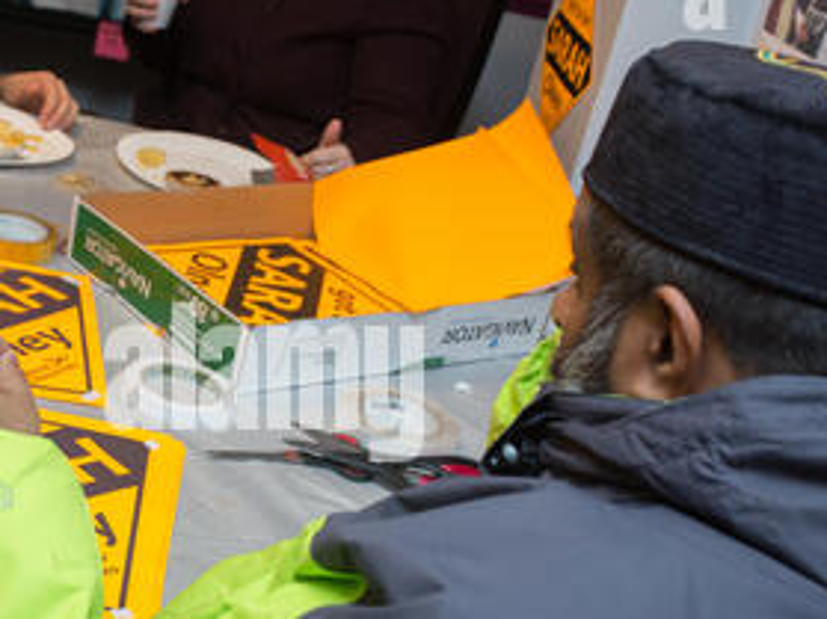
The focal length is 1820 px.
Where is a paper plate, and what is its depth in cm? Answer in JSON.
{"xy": [13, 116], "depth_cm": 197.6}
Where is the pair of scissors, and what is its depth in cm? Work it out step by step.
Position in the image: (360, 460)
Endpoints: (208, 451), (481, 472)
Size in pixels = √((481 − 208)² + (472 − 451)²) = 274 px
Actual size ≈ 22.2 cm
Depth = focal length × actual size ÷ size in pixels = 1820 × 22.2 ÷ 274 = 147.5 cm
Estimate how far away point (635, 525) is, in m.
1.06
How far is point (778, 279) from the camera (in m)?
1.07
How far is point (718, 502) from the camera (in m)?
1.05
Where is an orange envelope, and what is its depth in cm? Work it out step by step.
Position in the image: (454, 217)
Endpoints: (315, 238), (573, 199)
Size in pixels = √((573 − 315)² + (238 − 199)²) = 261 px
Actual size ≈ 24.7 cm
Depth = focal length × actual size ÷ size in pixels = 1820 × 24.7 ÷ 261 = 172.2 cm
